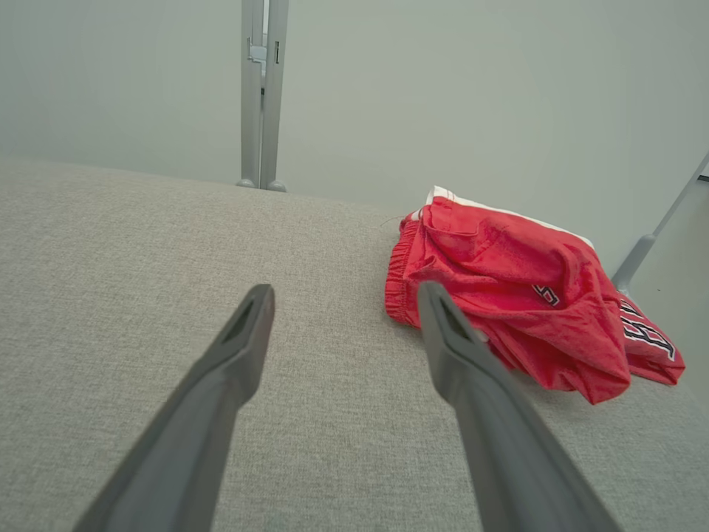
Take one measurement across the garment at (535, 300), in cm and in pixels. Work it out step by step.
Actual span ≈ 25.0 cm
Endpoints: (399, 239), (684, 367)
Span in pixels = √((684 - 399)² + (367 - 239)²) = 312 px
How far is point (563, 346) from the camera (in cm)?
20.7
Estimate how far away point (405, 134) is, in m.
0.721
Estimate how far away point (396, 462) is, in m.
0.188
